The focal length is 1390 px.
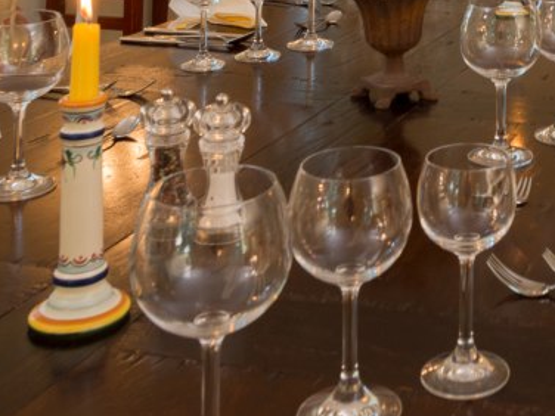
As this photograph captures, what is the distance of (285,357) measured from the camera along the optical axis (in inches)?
44.2

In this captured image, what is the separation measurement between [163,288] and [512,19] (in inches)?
34.2

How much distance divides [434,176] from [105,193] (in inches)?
24.0

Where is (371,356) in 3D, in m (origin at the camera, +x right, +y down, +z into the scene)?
(0.08, 0.12, 1.11)

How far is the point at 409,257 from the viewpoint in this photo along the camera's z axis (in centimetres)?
135

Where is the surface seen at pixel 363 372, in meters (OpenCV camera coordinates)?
(0.07, 0.13, 1.08)

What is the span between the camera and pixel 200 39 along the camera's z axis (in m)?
2.52

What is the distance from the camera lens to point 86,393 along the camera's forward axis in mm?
1091

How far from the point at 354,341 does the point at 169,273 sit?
19 centimetres

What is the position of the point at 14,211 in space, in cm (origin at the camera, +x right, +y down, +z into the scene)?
(-27, 0, 156)

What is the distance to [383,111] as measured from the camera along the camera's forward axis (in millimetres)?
1950

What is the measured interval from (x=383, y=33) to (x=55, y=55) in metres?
0.48

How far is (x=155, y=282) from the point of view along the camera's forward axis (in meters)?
0.90

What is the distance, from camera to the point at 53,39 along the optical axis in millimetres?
1750

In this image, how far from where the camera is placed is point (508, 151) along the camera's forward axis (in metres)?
1.68

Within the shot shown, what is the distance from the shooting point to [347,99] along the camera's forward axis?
80.0 inches
